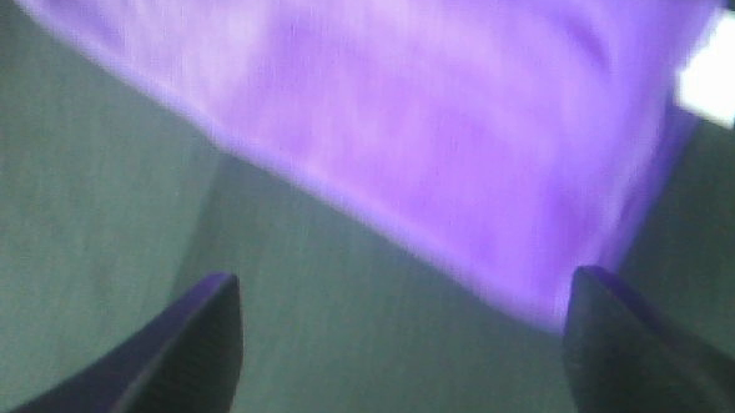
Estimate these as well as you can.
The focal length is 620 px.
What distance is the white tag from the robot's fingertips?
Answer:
Approx. 0.14 metres
